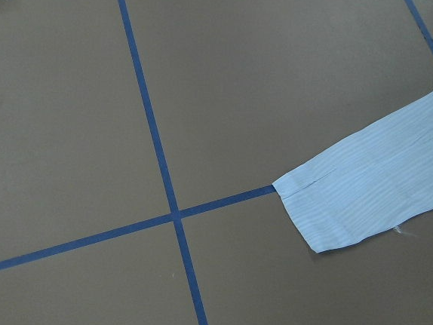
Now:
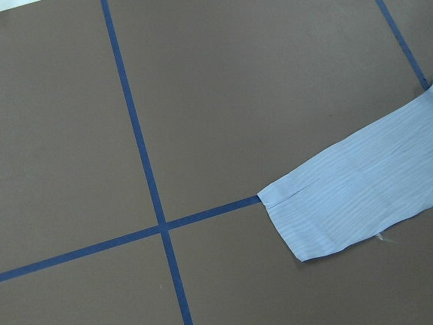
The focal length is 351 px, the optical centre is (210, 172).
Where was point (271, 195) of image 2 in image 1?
[287, 185]
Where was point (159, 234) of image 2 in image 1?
[172, 223]
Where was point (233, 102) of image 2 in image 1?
[249, 89]
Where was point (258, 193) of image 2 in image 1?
[273, 182]
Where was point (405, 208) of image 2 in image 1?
[424, 201]
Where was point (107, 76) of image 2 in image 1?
[120, 61]
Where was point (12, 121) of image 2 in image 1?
[23, 104]
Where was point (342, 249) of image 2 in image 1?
[358, 241]
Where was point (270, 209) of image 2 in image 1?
[285, 199]
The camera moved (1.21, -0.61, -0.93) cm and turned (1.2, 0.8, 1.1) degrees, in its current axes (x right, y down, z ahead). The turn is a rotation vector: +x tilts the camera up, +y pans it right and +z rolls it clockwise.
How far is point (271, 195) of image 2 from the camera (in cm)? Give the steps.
Same point in image 1: (287, 185)
Lens distortion: small
Corrected for the turn = (287, 185) rotated by (-1.2, -0.8, -1.1) degrees = (282, 191)
Shift in x = 282 - 271 = 11 px
Pixels from centre = 282 - 210 = 72 px
Depth = (focal length * move right - pixels from centre * move ahead) / shift = (351 * 1.21 - 72 * (-0.93)) / 11 = (424.71 - (-66.96)) / 11 = 491.67 / 11 = 44.7 cm
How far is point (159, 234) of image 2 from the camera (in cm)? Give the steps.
Same point in image 1: (172, 223)
Lens distortion: small
Corrected for the turn = (172, 223) rotated by (-1.2, -0.8, -1.1) degrees = (168, 231)
Shift in x = 168 - 159 = 9 px, too small to triangulate
Depth by eye: about 44.2 cm
